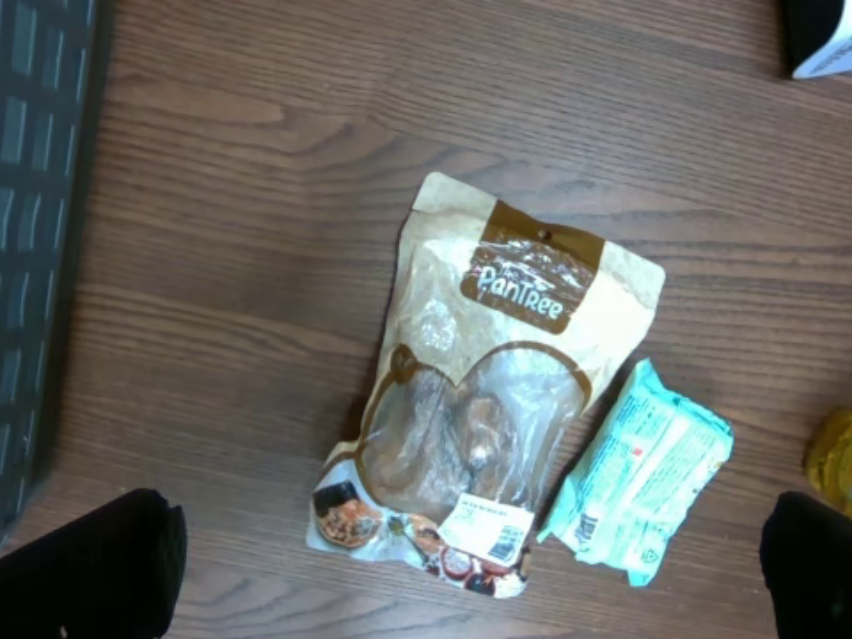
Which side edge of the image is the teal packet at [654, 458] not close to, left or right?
Left
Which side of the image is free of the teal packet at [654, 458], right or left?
Left
